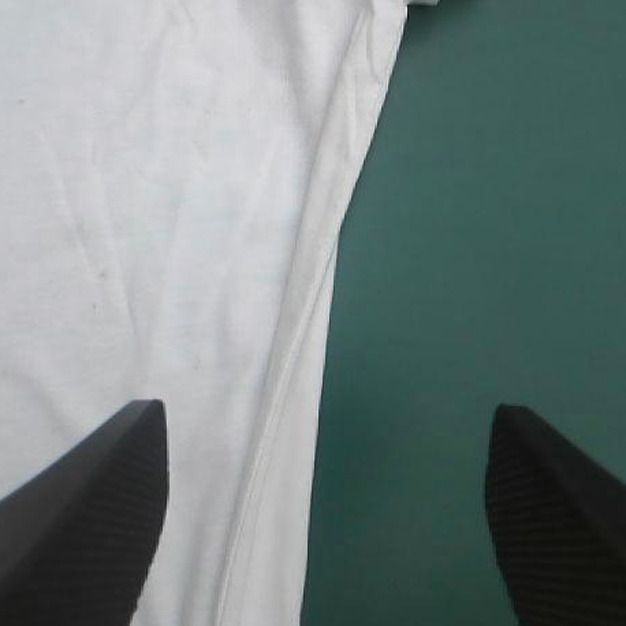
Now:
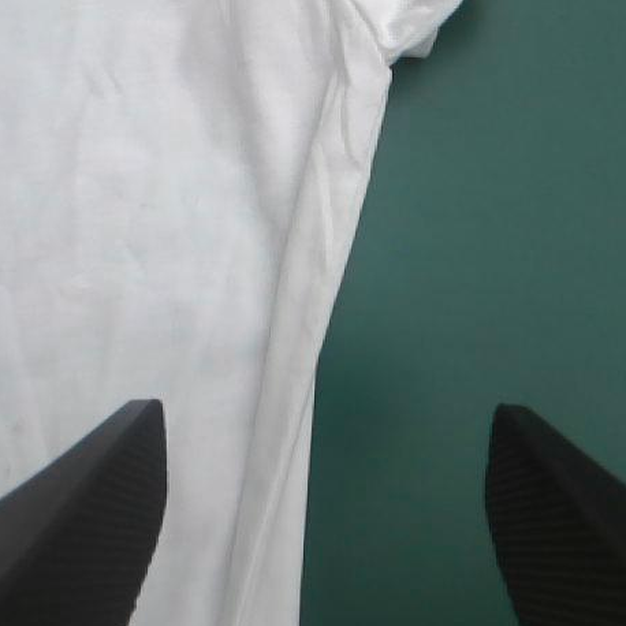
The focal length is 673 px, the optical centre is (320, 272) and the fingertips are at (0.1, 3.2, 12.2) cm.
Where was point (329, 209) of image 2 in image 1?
[353, 113]
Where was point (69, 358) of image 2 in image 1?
[145, 225]
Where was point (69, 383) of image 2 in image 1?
[144, 244]
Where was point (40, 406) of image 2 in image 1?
[121, 260]
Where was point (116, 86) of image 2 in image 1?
[190, 20]
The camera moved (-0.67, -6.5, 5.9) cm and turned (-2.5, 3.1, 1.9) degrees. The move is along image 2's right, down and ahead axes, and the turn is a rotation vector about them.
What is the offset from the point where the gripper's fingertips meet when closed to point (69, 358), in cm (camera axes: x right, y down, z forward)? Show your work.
Same point in image 1: (145, 225)
Lens distortion: small
Corrected for the turn = (145, 225) rotated by (2.5, -3.1, -1.9) degrees = (103, 201)
Parallax in y = 201 − 358 = -157 px
Pixels from centre = 201 − 272 = -71 px
Depth = (focal length × move down − pixels from centre × move ahead) / parallax = (673 × (-6.5) − (-71) × 5.9) / (-157) = (-4374.5 − (-418.9)) / (-157) = -3955.6 / (-157) = 25.2 cm
Right of the camera = (x − centre x) × depth / focal length = (69 − 320) × 25.2 / 673 = -9.4 cm
Down from the camera = (y − centre y) × depth / focal length = (358 − 272) × 25.2 / 673 = 3.2 cm
From the fingertips = (right, down, depth) − fingertips = (-9.4, 3.2, 25.2) − (0.1, 3.2, 12.2) = (-9.5, 0.0, 13.0) cm
Between the fingers? no
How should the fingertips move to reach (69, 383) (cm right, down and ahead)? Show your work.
Same point in image 1: (144, 244)
Lens distortion: small
Corrected for the turn = (144, 244) rotated by (2.5, -3.1, -1.9) degrees = (103, 220)
Parallax in y = 220 − 383 = -163 px
Pixels from centre = 220 − 272 = -52 px
Depth = (focal length × move down − pixels from centre × move ahead) / parallax = (673 × (-6.5) − (-52) × 5.9) / (-163) = (-4374.5 − (-306.8)) / (-163) = -4067.7 / (-163) = 25.0 cm
Right of the camera = (x − centre x) × depth / focal length = (69 − 320) × 25.0 / 673 = -9.3 cm
Down from the camera = (y − centre y) × depth / focal length = (383 − 272) × 25.0 / 673 = 4.1 cm
From the fingertips = (right, down, depth) − fingertips = (-9.3, 4.1, 25.0) − (0.1, 3.2, 12.2) = (-9.4, 0.9, 12.8) cm
Between the fingers? no
